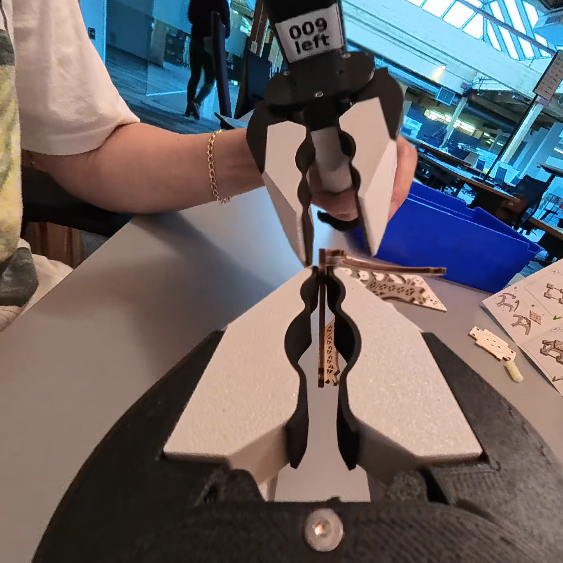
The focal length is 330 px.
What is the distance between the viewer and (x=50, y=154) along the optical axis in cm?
35.7

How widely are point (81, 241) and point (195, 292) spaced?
0.794 metres

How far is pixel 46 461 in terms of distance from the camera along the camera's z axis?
0.524 ft

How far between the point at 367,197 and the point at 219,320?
16.7 cm

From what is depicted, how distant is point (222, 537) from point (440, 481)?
38 millimetres

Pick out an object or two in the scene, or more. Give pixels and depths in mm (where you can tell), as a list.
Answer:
- thin wooden plate (320,330): 151 mm
- curved strip (393,268)

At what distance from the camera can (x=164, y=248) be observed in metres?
0.346

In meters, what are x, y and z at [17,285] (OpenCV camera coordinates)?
(-0.192, 0.005, 0.274)

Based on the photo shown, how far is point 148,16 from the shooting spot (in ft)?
15.378

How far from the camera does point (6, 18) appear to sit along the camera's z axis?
0.250 m

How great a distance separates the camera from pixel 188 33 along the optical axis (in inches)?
198.15

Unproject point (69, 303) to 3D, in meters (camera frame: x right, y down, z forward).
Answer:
(-0.142, 0.016, 0.247)

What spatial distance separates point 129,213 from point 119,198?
52 mm

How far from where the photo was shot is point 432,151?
165.37 inches

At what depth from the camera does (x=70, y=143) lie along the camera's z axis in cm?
34.5
